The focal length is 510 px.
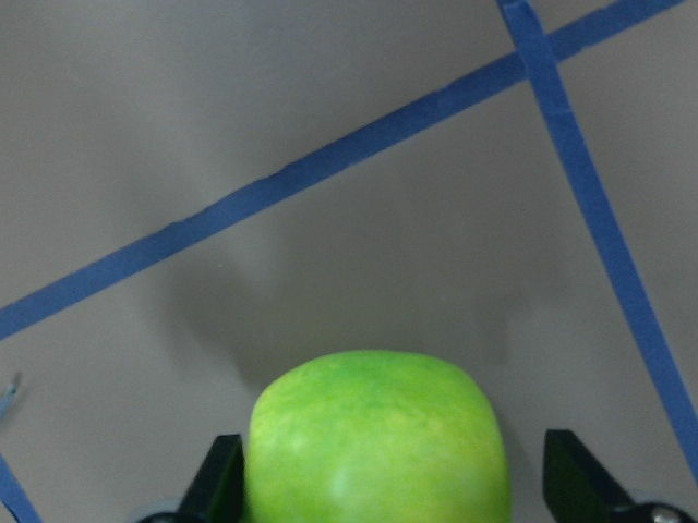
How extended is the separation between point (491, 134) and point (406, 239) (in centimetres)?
4.6

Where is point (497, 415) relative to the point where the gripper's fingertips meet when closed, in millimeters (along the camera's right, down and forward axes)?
(42, -1, 27)

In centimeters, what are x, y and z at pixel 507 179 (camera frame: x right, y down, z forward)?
(5.4, -2.9, 17.4)

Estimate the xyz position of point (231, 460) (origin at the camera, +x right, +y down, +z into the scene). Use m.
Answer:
(-0.032, 0.052, 0.133)

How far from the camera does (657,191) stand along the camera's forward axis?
175 mm

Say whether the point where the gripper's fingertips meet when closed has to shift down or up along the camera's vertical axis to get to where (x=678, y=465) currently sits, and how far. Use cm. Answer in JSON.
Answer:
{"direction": "down", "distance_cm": 1.9}

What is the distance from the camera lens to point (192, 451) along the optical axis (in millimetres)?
188

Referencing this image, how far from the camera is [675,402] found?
0.614 ft

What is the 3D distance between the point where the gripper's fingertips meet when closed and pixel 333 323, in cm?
4.6

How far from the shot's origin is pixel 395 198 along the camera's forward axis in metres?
0.175

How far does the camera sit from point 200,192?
0.572 ft

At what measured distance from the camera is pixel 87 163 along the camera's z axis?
173 millimetres

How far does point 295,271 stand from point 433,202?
54mm

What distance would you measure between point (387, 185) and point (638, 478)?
5.78 inches

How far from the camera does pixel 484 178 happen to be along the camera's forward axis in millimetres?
174

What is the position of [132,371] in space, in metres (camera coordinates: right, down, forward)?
(-0.079, 0.039, 0.183)

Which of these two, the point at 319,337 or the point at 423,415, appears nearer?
the point at 423,415

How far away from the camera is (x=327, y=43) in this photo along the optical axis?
167 mm

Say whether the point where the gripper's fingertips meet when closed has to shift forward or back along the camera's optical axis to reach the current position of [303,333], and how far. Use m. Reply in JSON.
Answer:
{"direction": "forward", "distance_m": 0.021}

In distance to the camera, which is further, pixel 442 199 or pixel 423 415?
pixel 442 199

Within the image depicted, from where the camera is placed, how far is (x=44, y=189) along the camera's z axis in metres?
0.174

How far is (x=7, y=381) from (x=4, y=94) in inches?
4.01

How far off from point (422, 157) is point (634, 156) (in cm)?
7.3

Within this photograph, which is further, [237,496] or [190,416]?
[190,416]

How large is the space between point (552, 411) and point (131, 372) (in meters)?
0.155
